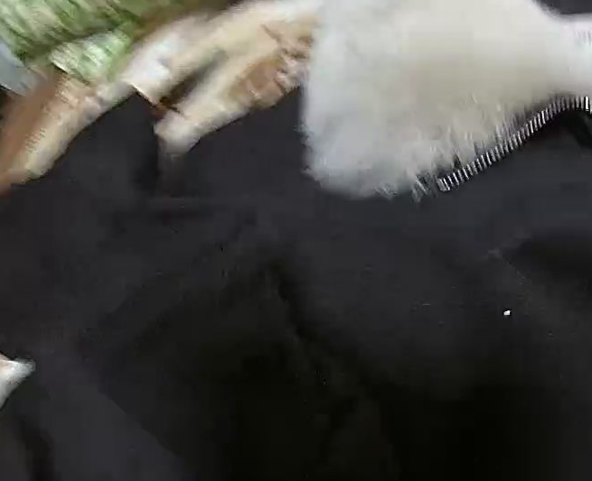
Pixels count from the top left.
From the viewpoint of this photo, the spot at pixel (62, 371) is 0.212 m away.
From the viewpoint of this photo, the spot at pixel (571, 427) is 0.146 m away.
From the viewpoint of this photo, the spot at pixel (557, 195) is 0.214 m away.
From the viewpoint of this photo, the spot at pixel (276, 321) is 0.208 m away.
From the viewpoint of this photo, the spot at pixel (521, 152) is 0.232 m away.
